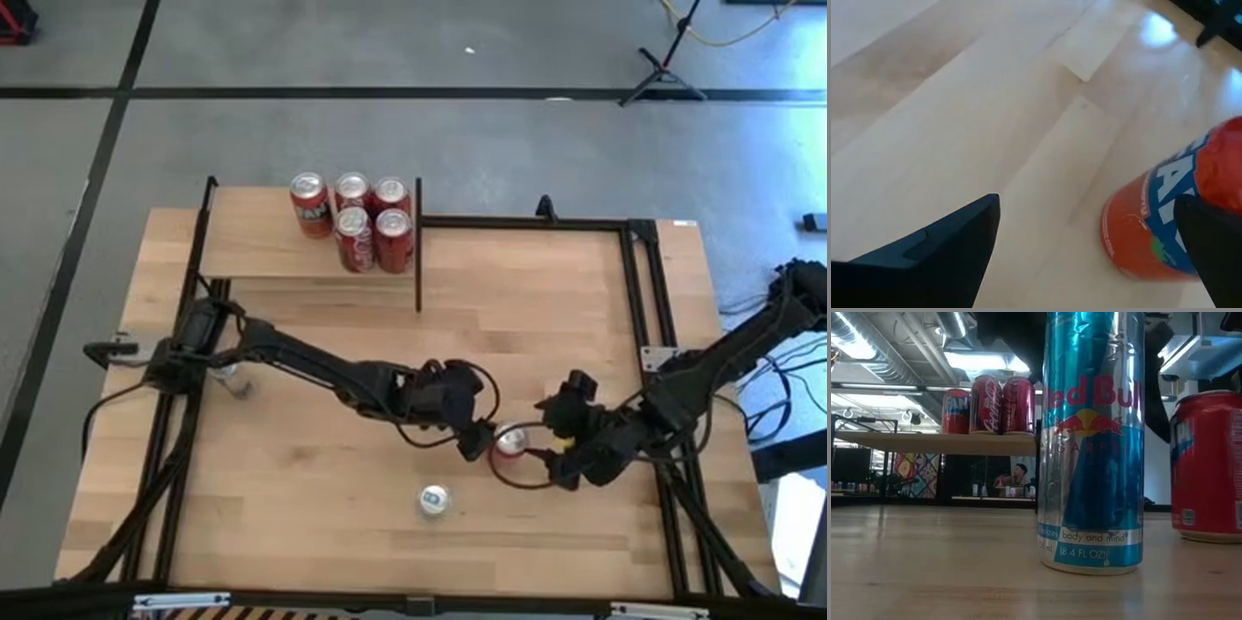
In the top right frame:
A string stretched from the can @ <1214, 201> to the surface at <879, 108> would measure 19.4 centimetres.
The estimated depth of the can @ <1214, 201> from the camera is 9.3 centimetres.
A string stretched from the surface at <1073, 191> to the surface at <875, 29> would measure 18.2 centimetres.
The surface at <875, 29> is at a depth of 20.9 centimetres.
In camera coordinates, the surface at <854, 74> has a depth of 19.2 centimetres.
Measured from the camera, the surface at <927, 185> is 17.4 centimetres away.
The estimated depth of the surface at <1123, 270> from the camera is 17.0 centimetres.
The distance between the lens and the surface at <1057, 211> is 18.4 centimetres.
